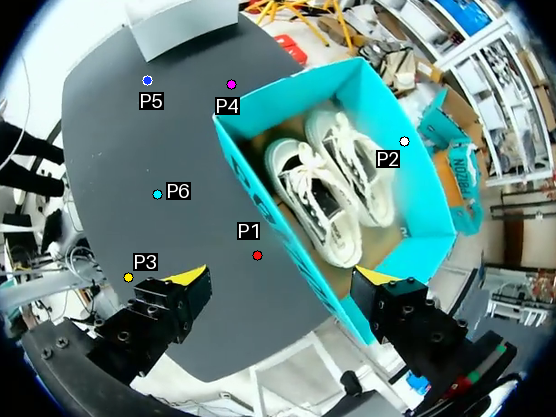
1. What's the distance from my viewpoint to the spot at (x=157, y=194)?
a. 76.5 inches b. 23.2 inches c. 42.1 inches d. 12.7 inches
d. 12.7 inches
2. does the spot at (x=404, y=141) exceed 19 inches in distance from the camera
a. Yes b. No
b. No
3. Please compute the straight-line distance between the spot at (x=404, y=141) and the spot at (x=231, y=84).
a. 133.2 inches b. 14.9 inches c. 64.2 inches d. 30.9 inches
b. 14.9 inches
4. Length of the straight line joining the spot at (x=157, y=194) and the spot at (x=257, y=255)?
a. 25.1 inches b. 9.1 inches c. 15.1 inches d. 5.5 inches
b. 9.1 inches
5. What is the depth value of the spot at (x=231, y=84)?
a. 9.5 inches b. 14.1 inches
b. 14.1 inches
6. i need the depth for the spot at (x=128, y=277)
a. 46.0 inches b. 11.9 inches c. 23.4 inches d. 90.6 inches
b. 11.9 inches
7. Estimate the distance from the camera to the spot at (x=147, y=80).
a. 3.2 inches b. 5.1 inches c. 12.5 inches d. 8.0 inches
c. 12.5 inches
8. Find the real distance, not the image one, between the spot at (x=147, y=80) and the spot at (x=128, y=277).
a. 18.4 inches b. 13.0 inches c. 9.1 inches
a. 18.4 inches
